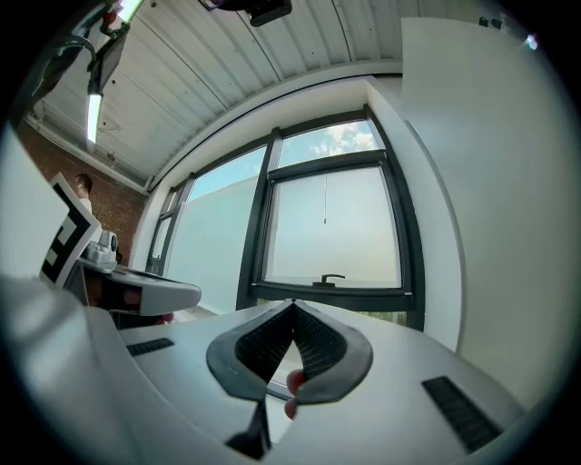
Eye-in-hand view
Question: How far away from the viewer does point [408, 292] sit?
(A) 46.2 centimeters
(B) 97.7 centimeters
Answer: A

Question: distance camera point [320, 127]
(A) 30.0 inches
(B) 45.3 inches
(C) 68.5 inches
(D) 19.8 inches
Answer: B

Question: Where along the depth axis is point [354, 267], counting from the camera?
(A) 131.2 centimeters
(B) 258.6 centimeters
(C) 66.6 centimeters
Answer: C

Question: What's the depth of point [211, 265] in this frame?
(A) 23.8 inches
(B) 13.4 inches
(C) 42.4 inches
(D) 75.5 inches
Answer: C

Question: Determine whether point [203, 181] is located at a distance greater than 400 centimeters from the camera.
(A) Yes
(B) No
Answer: B

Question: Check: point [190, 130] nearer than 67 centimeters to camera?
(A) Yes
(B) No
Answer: B

